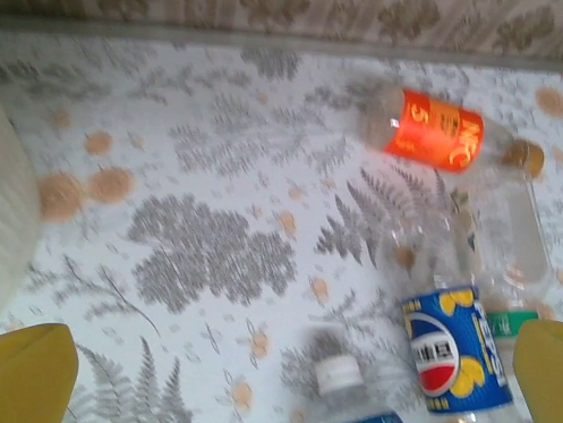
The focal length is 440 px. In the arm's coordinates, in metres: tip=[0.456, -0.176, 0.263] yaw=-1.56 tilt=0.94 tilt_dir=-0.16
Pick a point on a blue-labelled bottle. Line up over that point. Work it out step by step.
Blue-labelled bottle: at (461, 373)
Spot straight below the gripper: (215, 386)
Gap right in the image ≈ 0.154 m
Gap up in the image ≈ 0.004 m
Image right, in the arm's axes = (cos(yaw), sin(yaw)) = (cos(-1.56), sin(-1.56)) = (0.011, -1.000)
Image up, in the arm's axes = (-sin(yaw), cos(yaw)) = (1.000, 0.011)
Move = gap right * image right + gap up * image up = 0.154 * (0.011, -1.000) + 0.004 * (1.000, 0.011) = (0.006, -0.154) m
New position = tip + move = (0.456, -0.176) + (0.006, -0.154) = (0.462, -0.330) m
Distance to move = sqrt(0.006^2 + (-0.154)^2) = 0.154 m
Lined up before the move (within 0.02 m)? 0.154 >= 0.02, so no
